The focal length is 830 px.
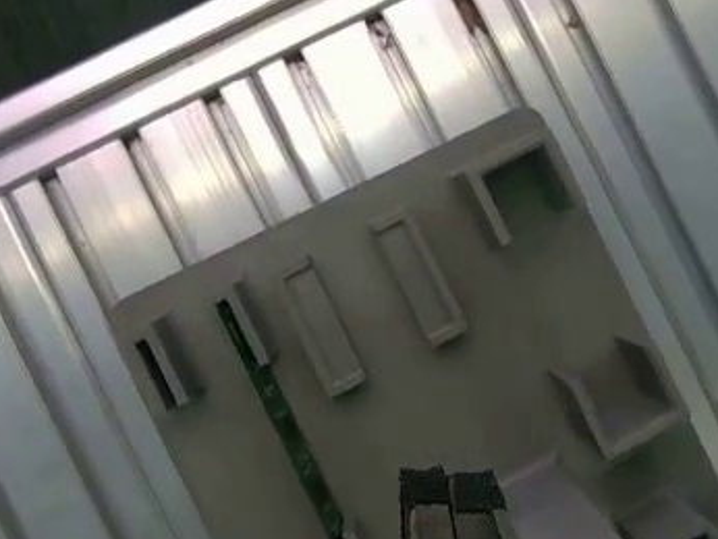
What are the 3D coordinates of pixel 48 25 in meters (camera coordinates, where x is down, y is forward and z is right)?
(-0.352, 1.176, -0.448)

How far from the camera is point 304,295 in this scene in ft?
1.138

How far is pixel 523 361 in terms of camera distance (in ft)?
1.170

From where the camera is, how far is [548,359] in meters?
0.356

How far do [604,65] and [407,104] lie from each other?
0.296 ft

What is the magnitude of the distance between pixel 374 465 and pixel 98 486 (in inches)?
4.73

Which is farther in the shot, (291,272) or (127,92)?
(127,92)

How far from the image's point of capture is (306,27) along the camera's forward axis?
0.356m

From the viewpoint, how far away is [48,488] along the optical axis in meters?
0.369

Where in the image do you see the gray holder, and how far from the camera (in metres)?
(511, 347), 0.356 metres

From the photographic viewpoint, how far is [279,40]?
35.7 centimetres

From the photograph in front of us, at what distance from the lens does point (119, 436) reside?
36.9cm

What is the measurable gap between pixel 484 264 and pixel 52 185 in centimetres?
19.4

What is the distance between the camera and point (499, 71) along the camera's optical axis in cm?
36.3

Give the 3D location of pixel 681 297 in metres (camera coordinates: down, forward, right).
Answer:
(0.012, 0.363, 0.144)

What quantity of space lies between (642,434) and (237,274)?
176 millimetres
